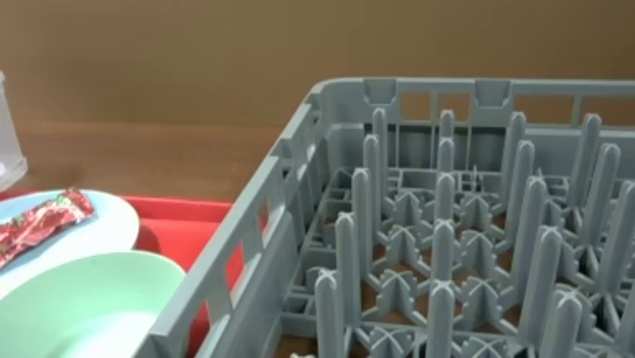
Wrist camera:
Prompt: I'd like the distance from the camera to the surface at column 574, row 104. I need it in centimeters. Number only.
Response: 43.6

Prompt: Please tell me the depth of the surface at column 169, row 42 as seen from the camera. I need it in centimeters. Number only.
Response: 63.5

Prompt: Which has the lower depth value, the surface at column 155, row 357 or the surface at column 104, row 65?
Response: surface at column 155, row 357

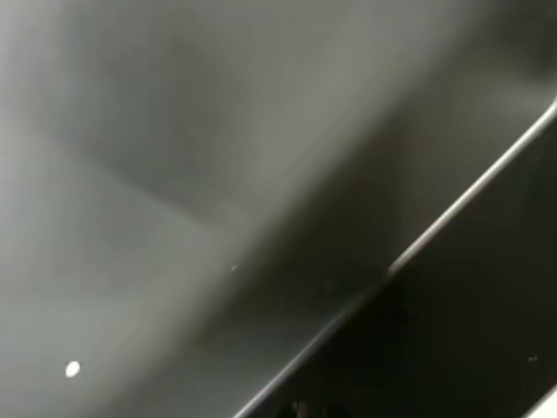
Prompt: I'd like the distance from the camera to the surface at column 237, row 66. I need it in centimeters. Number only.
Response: 9.7

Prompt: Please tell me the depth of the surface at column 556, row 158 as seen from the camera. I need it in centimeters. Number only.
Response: 11.5

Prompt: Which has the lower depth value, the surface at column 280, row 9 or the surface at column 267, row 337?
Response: surface at column 280, row 9

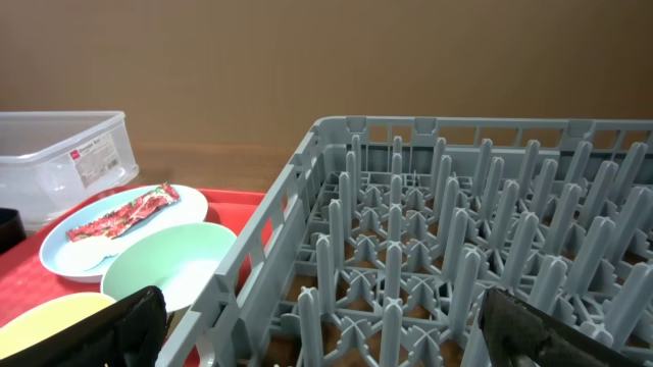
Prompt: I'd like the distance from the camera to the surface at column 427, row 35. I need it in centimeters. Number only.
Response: 51.9

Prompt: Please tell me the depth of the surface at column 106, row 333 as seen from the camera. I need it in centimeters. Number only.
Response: 7.0

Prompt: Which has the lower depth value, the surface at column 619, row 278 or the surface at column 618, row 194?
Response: surface at column 619, row 278

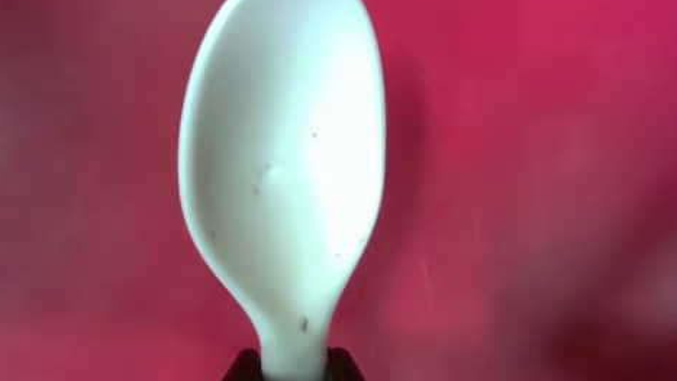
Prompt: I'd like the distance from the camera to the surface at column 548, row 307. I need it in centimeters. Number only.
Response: 10.7

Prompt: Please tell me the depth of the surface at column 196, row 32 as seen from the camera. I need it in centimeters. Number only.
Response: 9.0

